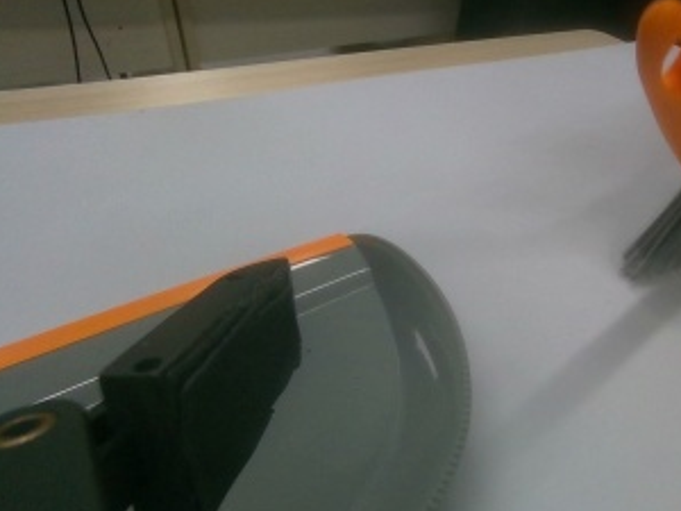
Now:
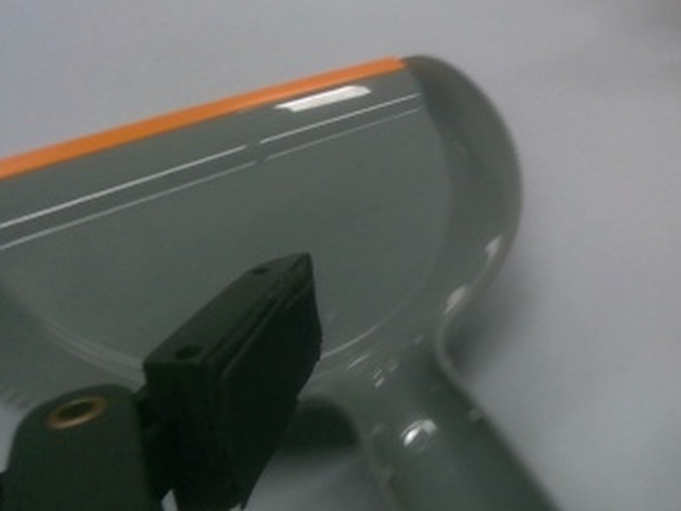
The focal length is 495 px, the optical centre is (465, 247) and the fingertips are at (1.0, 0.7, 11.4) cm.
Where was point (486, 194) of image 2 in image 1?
[436, 370]
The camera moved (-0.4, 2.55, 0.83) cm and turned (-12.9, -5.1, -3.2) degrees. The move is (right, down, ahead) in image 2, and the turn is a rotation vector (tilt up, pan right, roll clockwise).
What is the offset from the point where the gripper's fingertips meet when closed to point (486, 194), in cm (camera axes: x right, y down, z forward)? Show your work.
Same point in image 1: (436, 370)
Lens distortion: small
Without the rotation = (436, 370) rotated by (12.9, 5.1, 3.2) degrees = (477, 255)
Shift in y = 255 − 194 = 61 px
Pixels from centre = 255 − 247 = 8 px
Depth = (focal length × move down − pixels from centre × move ahead) ÷ shift = (495 × 2.55 − 8 × 0.83) ÷ 61 = (1262.25 − 6.64) ÷ 61 = 1255.61 ÷ 61 = 20.6 cm
Right of the camera = (x − centre x) × depth ÷ focal length = (486 − 465) × 20.6 ÷ 495 = 0.9 cm
Down from the camera = (y − centre y) × depth ÷ focal length = (194 − 247) × 20.6 ÷ 495 = -2.2 cm
Offset = (right, down, depth) − fingertips = (0.9, -2.2, 20.6) − (1.0, 0.7, 11.4) = (-0.1, -2.9, 9.2) cm
Between the fingers? no
